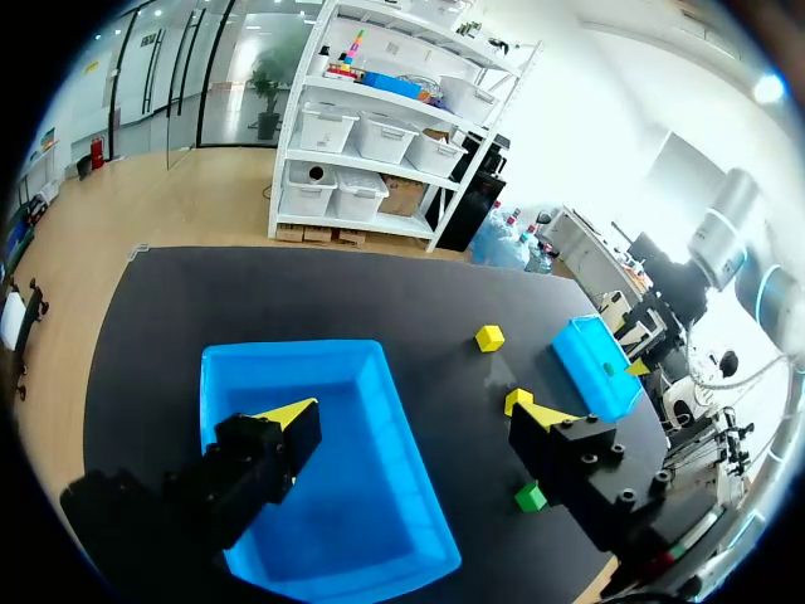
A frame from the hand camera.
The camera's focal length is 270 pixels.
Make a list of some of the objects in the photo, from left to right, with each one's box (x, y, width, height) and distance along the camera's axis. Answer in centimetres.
- cardboard box: [275, 224, 29, 19]; 140.4 cm
- white metal shelf: [278, 205, 156, 35]; 177.3 cm
- clear plastic storage box: [280, 162, 57, 54]; 128.7 cm
- white metal shelf: [287, 132, 172, 59]; 119.3 cm
- clear plastic storage box: [299, 102, 61, 52]; 103.9 cm
- cardboard box: [303, 226, 29, 17]; 150.1 cm
- white metal shelf: [304, 76, 183, 61]; 91.0 cm
- clear plastic storage box: [333, 169, 56, 52]; 141.2 cm
- cardboard box: [337, 229, 29, 19]; 162.5 cm
- clear plastic storage box: [357, 112, 62, 52]; 118.9 cm
- cardboard box: [379, 174, 45, 42]; 165.3 cm
- clear plastic storage box: [406, 133, 62, 44]; 135.8 cm
- clear plastic storage box: [440, 76, 59, 49]; 110.1 cm
- yellow cube: [475, 325, 29, 27]; 39.2 cm
- yellow cube: [504, 389, 29, 28]; 33.3 cm
- green cube: [514, 482, 33, 30]; 23.4 cm
- large blue plastic tray: [552, 315, 91, 107]; 40.2 cm

